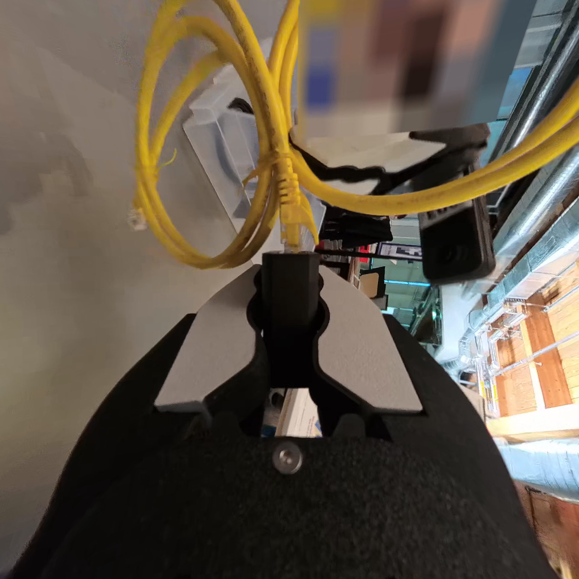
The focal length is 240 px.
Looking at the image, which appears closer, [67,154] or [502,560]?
[502,560]

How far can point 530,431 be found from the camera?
2.912m

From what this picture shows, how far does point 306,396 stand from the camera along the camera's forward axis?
0.410 meters

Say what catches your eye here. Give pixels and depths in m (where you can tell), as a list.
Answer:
- black switch (289,300): 0.089 m
- yellow cords (200,156)

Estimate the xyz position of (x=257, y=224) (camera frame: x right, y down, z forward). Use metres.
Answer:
(-0.014, -0.029, 0.108)

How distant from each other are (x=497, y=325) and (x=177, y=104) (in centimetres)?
578.5

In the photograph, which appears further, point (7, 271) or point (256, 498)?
point (7, 271)

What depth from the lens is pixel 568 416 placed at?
7.954 ft

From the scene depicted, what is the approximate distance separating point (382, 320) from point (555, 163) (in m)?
4.350

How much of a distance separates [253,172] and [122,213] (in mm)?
180

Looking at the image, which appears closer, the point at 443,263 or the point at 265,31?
the point at 443,263

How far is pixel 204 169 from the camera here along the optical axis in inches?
12.24

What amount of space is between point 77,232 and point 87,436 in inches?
7.76

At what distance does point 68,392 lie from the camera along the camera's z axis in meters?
0.197

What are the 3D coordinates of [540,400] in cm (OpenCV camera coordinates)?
(328.4, 145.0, 317.7)

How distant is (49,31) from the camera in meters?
0.161

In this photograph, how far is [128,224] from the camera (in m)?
0.228

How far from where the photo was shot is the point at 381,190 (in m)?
0.181
